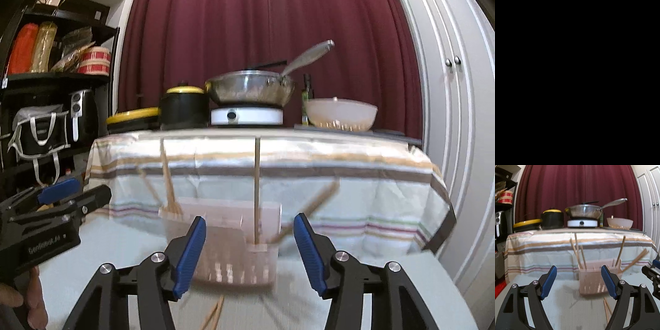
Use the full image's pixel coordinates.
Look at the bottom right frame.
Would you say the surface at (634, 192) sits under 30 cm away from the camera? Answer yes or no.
No
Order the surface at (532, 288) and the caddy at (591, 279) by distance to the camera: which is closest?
The surface at (532, 288)
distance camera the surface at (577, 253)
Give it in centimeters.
28.1 cm
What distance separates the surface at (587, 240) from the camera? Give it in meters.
0.443 m
